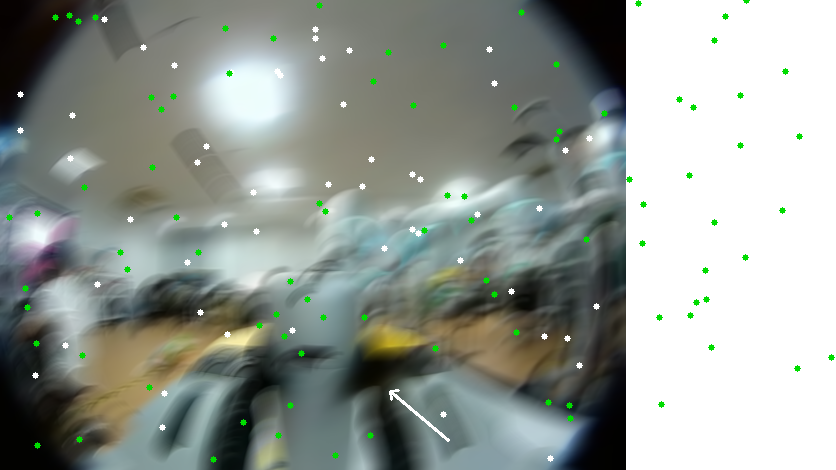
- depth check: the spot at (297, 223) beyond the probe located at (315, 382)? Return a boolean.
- true
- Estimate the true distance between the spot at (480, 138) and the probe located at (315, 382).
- 313cm
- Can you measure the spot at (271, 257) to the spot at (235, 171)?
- Roughly 258cm in a straight line.
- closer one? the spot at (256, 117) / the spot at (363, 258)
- The spot at (363, 258) is the nearer one.
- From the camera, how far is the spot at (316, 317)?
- It's about 7cm away.
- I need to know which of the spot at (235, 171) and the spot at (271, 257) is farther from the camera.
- The spot at (271, 257), it's more distant.
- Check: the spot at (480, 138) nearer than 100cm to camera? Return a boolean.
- false
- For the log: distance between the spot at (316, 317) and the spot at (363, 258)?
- ~36cm
